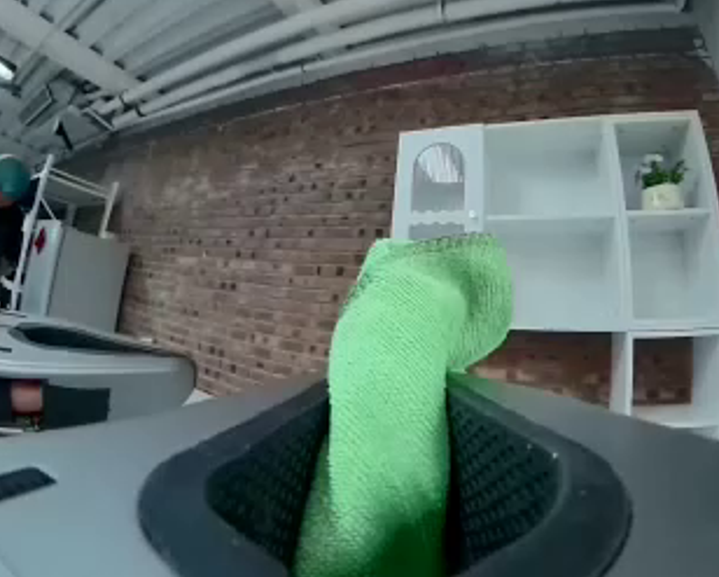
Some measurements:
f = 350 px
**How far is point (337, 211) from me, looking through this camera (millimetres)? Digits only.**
1617

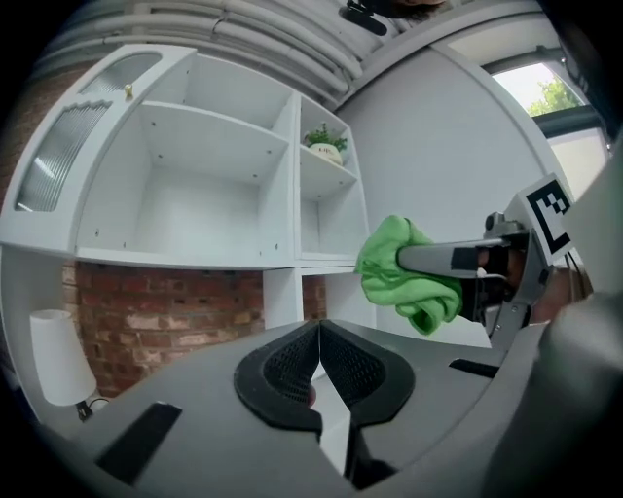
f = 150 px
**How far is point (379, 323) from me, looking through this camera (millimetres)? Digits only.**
713

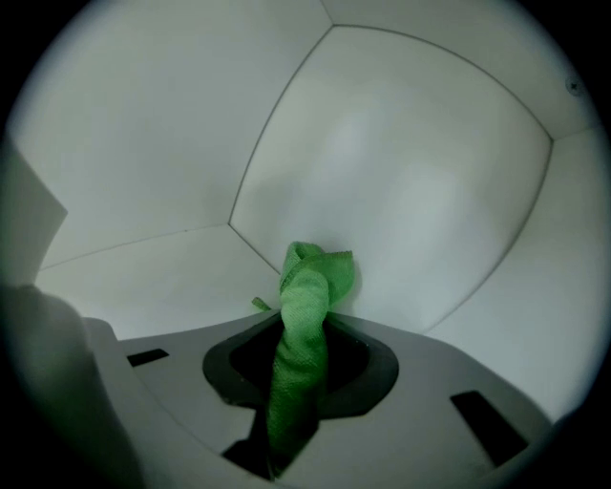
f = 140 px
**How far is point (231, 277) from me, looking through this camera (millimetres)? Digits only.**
130

